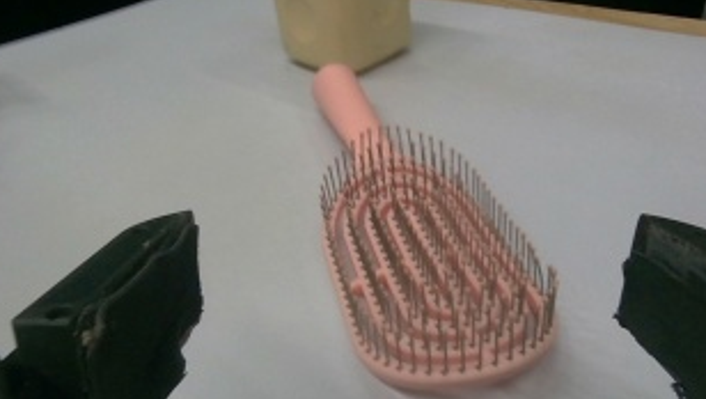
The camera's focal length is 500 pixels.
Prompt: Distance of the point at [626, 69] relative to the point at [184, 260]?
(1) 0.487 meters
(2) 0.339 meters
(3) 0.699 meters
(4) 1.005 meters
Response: 2

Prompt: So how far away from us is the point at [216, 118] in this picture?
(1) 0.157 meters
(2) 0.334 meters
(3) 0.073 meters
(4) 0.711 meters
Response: 2

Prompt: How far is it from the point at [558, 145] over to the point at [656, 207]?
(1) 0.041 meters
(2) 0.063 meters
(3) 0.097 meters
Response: 2

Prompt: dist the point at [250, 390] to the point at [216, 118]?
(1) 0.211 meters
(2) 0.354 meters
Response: 1

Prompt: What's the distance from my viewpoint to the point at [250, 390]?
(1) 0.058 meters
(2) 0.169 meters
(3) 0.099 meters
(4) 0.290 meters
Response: 2

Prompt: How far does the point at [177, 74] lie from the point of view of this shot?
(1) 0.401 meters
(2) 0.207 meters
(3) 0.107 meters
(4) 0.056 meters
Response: 1

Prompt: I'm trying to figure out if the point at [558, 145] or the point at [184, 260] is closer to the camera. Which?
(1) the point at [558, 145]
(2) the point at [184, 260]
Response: 2

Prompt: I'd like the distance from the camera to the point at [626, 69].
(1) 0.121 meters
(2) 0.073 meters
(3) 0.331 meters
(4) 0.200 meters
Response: 3

